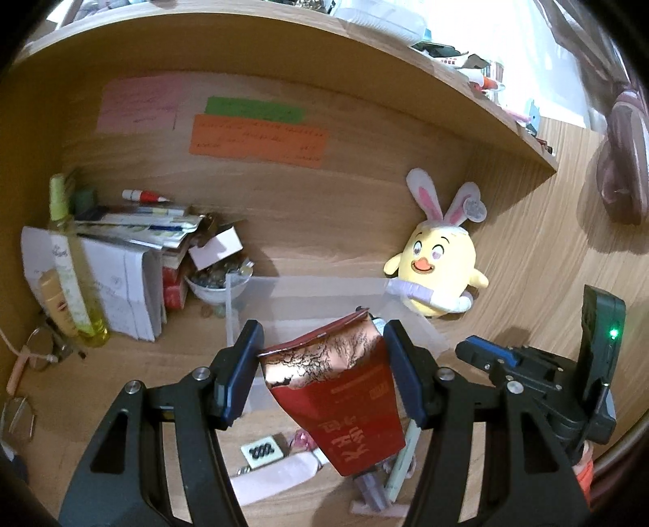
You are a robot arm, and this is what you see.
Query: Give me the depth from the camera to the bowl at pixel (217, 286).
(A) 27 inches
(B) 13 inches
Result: B
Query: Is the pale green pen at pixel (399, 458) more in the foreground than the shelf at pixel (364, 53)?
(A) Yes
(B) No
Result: B
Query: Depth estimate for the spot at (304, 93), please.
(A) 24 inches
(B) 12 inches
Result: B
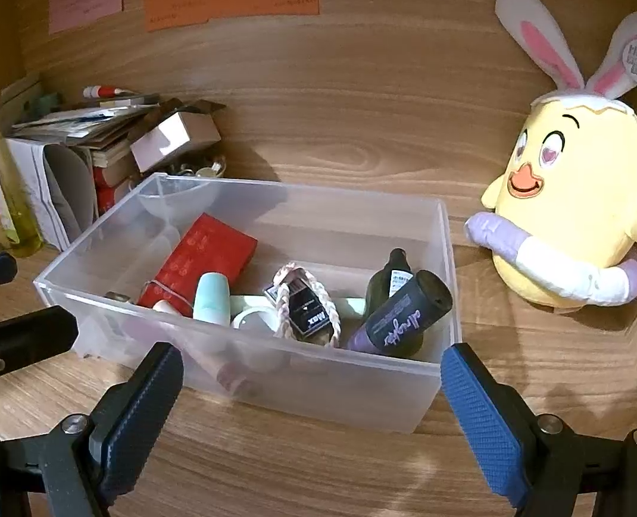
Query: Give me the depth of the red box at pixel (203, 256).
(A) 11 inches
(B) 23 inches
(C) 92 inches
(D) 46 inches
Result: A
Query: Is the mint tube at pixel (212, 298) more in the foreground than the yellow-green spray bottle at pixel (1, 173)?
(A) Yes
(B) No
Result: A
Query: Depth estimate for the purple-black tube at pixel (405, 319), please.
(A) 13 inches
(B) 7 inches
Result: B
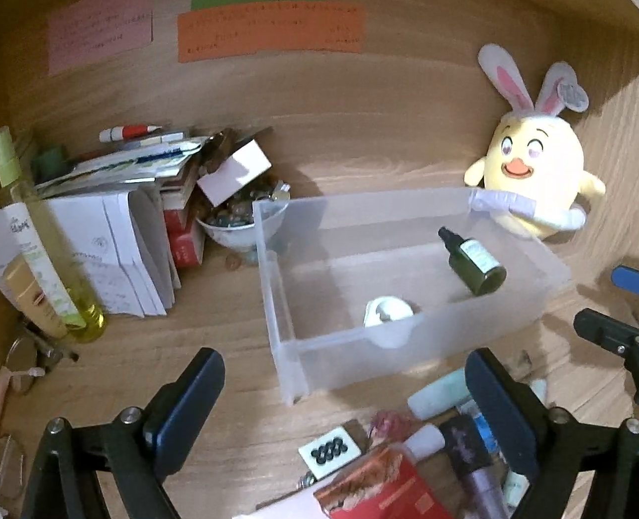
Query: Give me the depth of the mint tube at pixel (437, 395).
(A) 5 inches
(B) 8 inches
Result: B
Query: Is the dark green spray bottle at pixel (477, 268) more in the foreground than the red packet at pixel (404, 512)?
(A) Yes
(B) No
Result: B
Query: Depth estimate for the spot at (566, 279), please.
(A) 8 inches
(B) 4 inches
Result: A
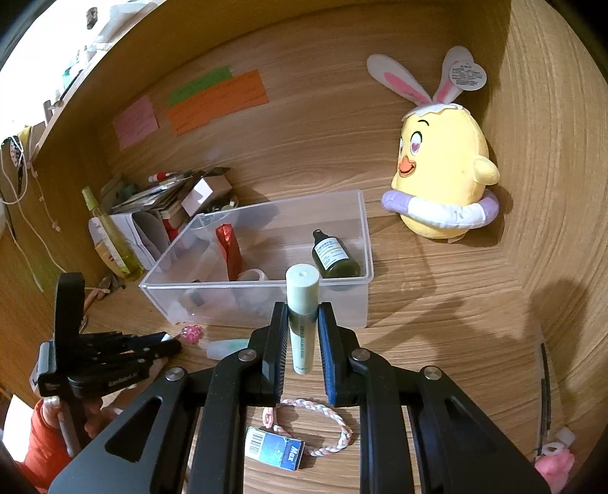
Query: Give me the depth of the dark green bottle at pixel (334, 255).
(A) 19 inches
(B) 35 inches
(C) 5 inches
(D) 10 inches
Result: D
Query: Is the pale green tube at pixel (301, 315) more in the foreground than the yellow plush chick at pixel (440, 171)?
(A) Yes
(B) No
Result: A
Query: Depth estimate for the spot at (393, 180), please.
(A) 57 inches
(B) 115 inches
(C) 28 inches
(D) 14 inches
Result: D
